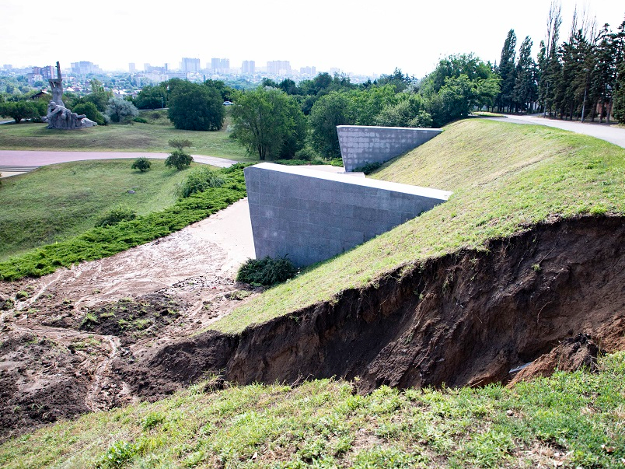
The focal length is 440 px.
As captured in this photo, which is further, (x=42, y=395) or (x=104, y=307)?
(x=104, y=307)

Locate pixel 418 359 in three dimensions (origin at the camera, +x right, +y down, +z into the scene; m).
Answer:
(1.56, 1.84, 6.52)

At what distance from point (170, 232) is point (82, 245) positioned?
3632 millimetres

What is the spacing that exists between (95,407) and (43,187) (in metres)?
29.3

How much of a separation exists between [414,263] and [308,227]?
6.74 metres

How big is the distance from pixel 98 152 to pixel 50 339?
39.8 meters

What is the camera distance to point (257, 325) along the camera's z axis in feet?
28.9

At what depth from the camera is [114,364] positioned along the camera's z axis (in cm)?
989

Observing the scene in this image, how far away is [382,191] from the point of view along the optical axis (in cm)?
1260

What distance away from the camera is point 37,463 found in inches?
258

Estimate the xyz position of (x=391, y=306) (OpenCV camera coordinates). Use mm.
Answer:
(1335, 1225, 7499)

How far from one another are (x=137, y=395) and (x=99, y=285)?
725cm

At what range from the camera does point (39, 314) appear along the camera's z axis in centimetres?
1268

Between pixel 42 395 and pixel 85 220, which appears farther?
pixel 85 220

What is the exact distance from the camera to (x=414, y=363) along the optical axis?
6511 mm

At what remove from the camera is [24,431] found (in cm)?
799

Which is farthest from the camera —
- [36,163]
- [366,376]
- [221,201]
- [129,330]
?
[36,163]

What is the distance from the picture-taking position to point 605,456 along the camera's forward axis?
395 cm

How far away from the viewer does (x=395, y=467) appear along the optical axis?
14.1 feet

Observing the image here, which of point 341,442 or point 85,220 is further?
point 85,220

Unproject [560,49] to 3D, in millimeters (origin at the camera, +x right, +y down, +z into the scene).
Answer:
(21086, -15772, 38050)

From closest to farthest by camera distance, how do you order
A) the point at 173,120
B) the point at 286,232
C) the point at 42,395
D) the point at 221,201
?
the point at 42,395 < the point at 286,232 < the point at 221,201 < the point at 173,120

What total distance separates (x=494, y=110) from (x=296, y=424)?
5820 centimetres
